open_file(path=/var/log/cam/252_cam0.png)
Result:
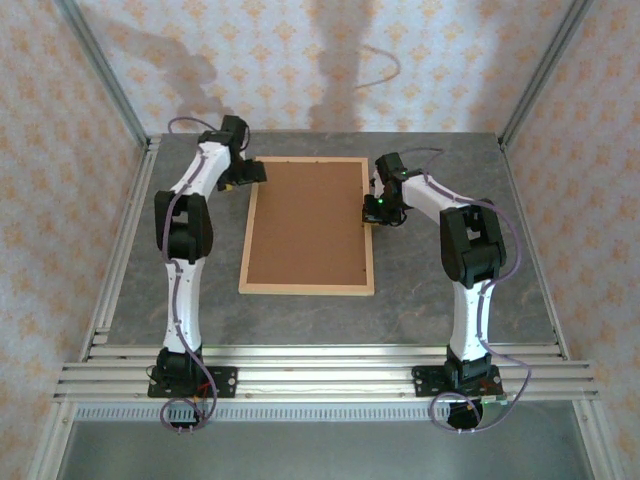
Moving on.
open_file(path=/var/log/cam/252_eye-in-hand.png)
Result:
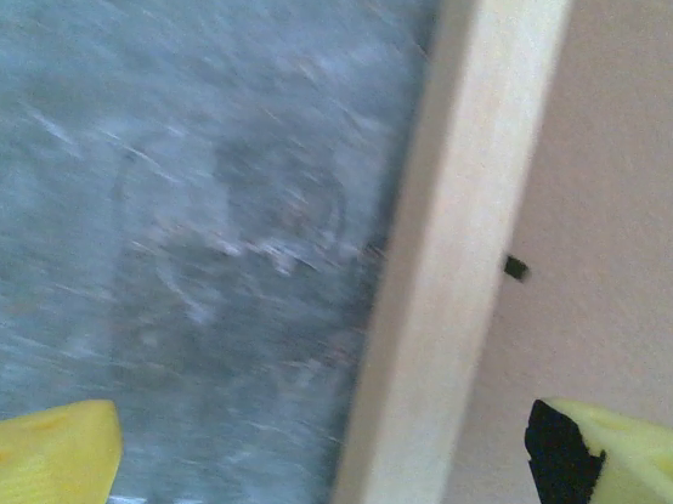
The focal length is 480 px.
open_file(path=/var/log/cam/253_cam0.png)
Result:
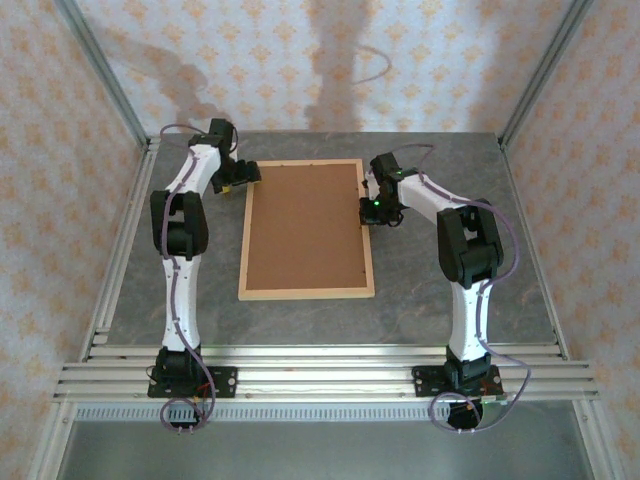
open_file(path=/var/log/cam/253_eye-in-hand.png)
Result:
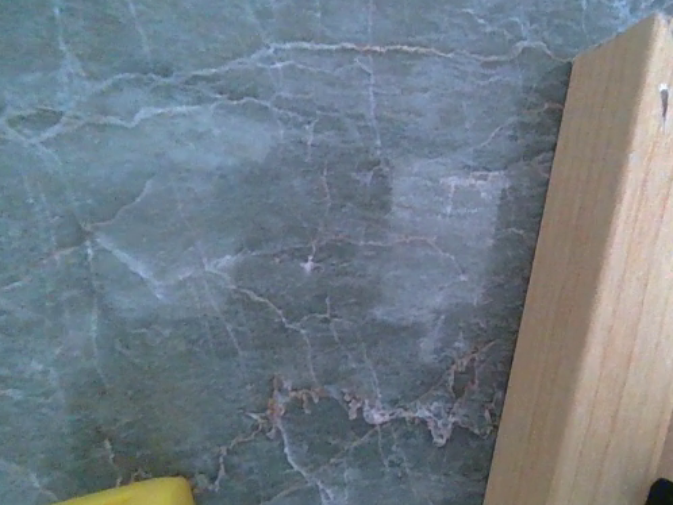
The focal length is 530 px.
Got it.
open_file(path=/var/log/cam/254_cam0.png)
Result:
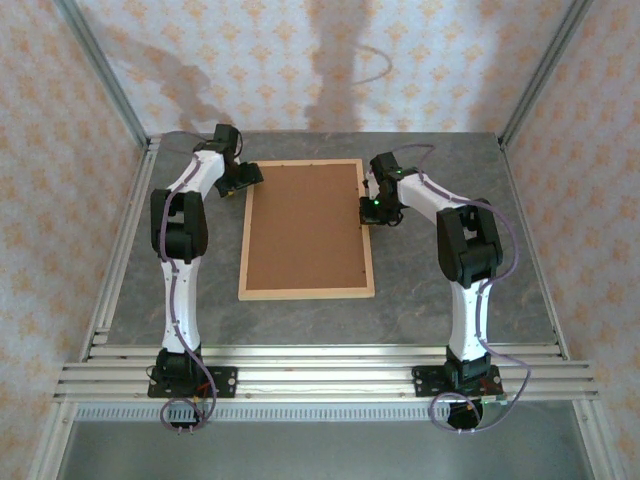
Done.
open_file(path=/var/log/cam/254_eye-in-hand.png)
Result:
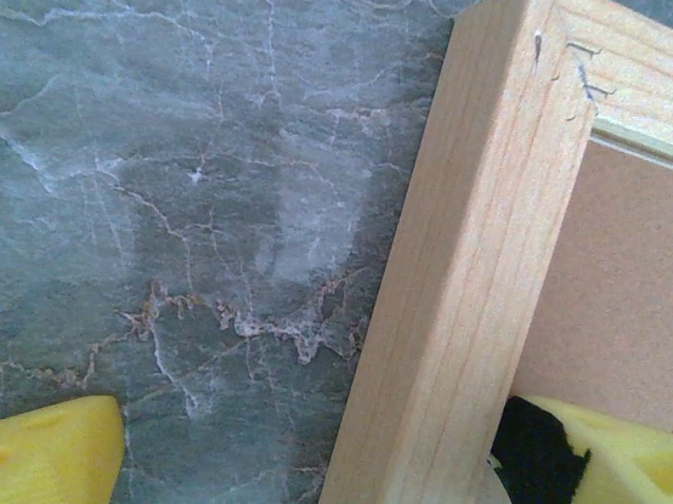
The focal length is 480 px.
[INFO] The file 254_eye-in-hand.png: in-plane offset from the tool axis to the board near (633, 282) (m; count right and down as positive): +0.073, -0.017
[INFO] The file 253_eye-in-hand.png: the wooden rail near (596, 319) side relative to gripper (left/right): right
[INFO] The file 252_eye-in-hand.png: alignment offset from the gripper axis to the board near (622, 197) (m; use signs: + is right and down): +0.081, -0.029
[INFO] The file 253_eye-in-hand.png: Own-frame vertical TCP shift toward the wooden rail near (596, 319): up
